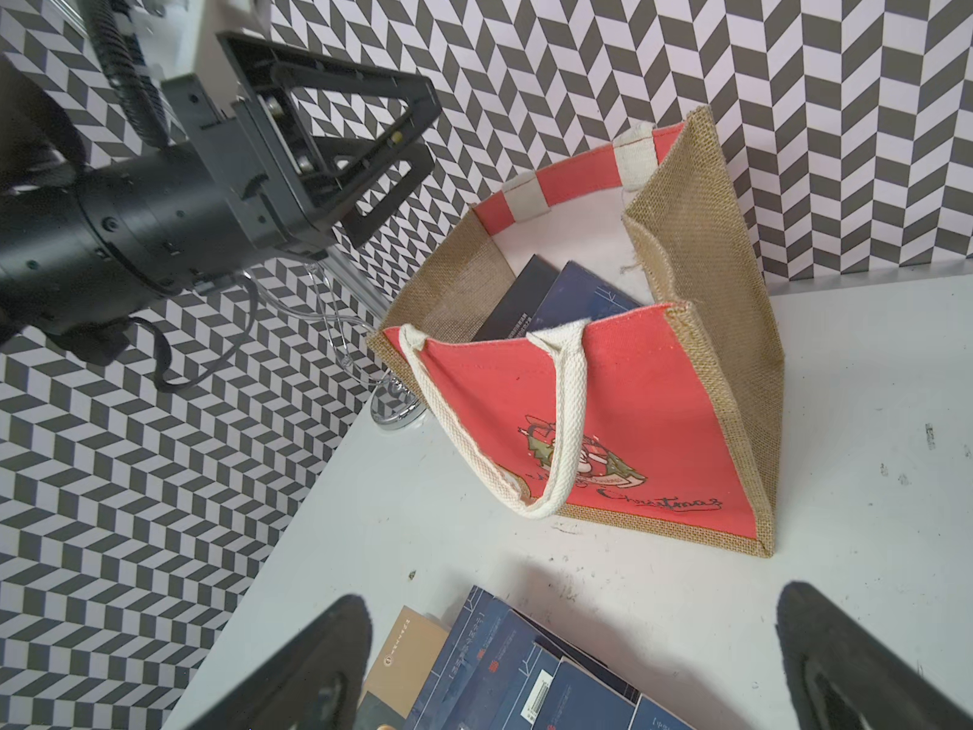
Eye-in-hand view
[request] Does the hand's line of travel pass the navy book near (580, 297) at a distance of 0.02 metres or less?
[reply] Nope
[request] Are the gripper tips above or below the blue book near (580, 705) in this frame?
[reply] In the frame, the gripper tips are above the blue book near (580, 705).
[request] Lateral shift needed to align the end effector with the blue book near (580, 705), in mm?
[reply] The lateral offset of the blue book near (580, 705) from the gripper fingertips is 28 millimetres to the right.
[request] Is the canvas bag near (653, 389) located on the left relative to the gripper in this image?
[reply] Nope
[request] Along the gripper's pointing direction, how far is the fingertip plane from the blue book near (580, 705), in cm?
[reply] The fingertips would come level with the blue book near (580, 705) after a forward move of 8.6 centimetres.
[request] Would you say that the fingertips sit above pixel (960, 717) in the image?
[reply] Yep.
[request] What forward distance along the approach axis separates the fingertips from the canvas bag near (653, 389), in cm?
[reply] Moving straight along its axis, the tool tip reaches the level of the canvas bag near (653, 389) after 13.2 centimetres.
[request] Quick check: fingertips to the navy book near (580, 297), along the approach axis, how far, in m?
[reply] For the fingertips to be even with the navy book near (580, 297), the arm must advance 0.275 metres.
